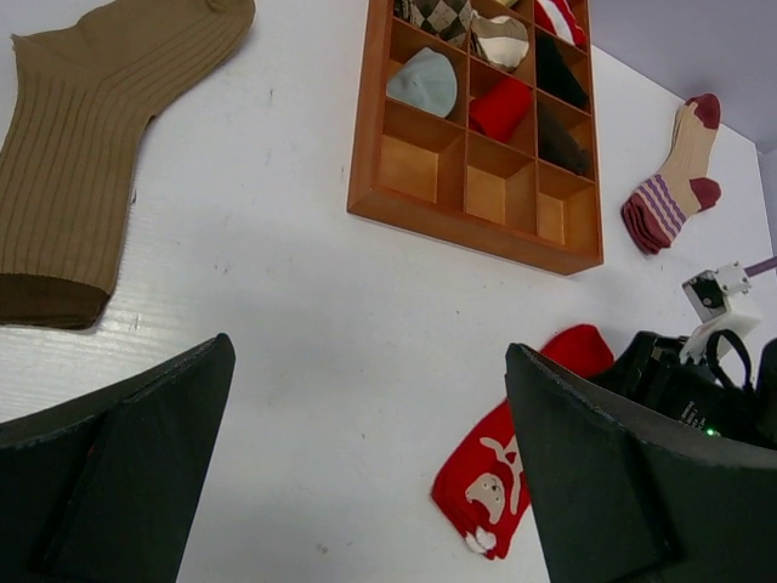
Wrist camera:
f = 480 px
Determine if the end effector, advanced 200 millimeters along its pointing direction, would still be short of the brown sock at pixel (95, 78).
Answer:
Yes
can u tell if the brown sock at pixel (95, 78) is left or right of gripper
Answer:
left
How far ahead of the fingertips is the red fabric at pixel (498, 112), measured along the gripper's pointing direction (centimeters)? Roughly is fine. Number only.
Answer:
34
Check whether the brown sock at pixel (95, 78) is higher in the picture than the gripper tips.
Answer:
Yes
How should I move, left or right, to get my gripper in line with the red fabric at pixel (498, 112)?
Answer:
right
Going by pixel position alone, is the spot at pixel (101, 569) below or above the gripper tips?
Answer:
Below
